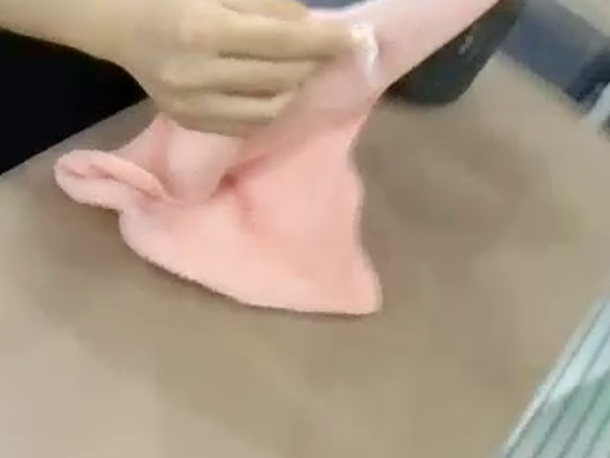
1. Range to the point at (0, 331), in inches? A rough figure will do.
24
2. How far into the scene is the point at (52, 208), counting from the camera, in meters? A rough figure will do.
0.73
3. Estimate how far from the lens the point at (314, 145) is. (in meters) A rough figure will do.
0.76
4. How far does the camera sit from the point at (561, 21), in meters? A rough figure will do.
3.73
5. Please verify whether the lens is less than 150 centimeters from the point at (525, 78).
Yes.
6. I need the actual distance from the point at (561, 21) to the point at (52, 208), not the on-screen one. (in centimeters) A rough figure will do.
368
